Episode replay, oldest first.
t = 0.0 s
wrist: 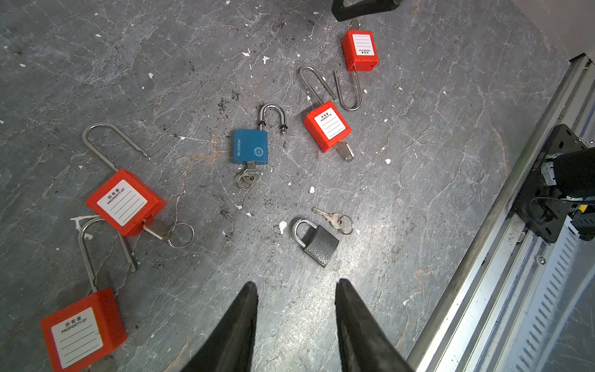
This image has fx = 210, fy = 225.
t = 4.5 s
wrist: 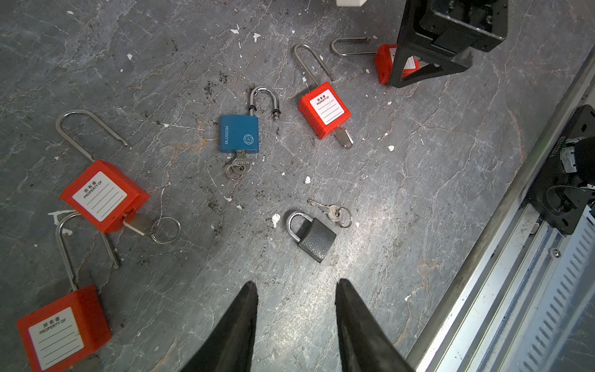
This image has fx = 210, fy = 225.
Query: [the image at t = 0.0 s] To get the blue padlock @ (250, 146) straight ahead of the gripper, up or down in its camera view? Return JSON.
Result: {"value": "up"}
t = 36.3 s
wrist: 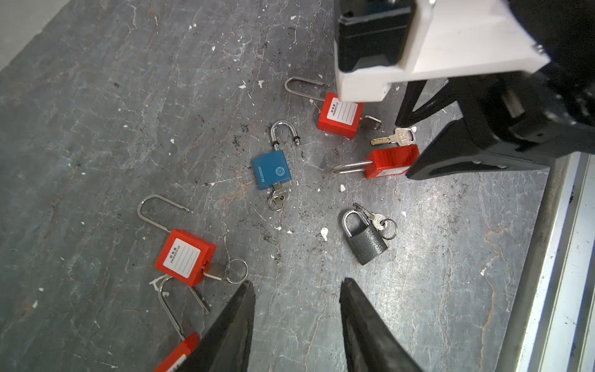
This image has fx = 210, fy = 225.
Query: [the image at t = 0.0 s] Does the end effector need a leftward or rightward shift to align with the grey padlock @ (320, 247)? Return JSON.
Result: {"value": "right"}
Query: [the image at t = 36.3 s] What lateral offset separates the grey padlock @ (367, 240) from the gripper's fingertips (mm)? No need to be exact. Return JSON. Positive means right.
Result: {"right_mm": 74}
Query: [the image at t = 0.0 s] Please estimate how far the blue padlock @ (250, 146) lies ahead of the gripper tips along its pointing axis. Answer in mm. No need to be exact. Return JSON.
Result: {"value_mm": 155}
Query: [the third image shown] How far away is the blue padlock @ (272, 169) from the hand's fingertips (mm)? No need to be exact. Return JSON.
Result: {"value_mm": 154}
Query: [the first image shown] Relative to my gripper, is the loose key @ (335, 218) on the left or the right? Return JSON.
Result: {"value": "right"}
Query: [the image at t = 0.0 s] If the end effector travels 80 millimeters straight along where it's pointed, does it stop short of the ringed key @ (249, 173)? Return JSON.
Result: {"value": true}
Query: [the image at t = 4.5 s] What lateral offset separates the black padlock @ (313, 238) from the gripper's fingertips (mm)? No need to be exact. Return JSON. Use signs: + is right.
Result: {"right_mm": 19}
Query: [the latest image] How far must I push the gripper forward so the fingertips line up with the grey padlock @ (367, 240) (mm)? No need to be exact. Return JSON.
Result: {"value_mm": 101}
